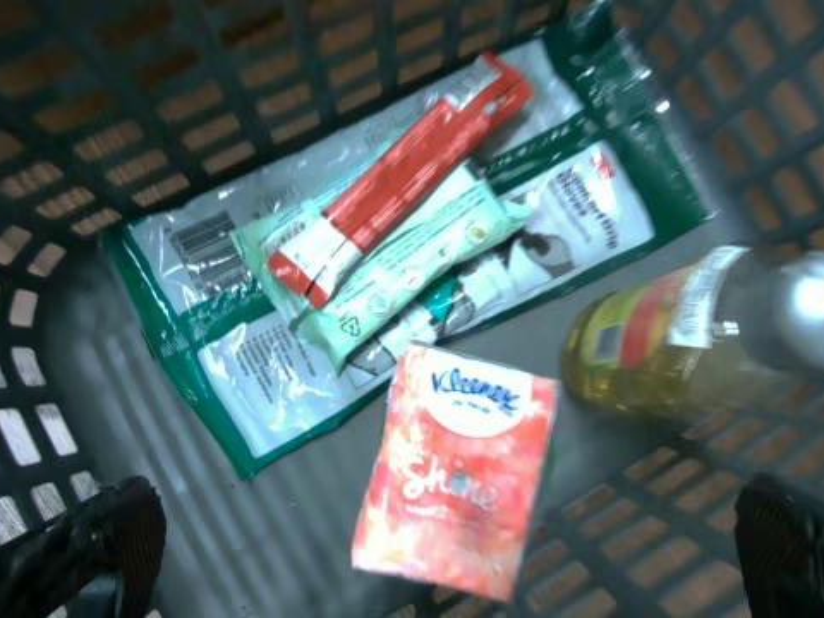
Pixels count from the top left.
What's the distance from the claw tips to the red tissue packet seen at column 316, row 258? Use inches.

6.9 inches

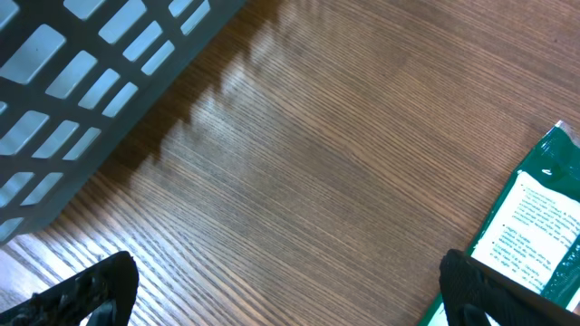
What's the distance from the claw tips to the packet? Use inches.

7.8 inches

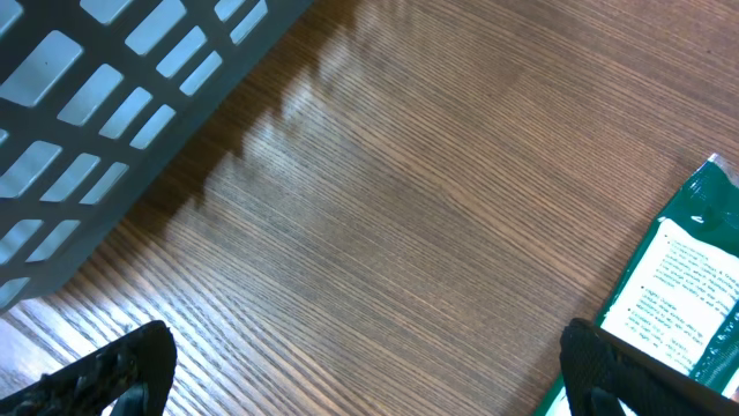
What's the distance from the claw tips to the packet? Use inches.

7.8 inches

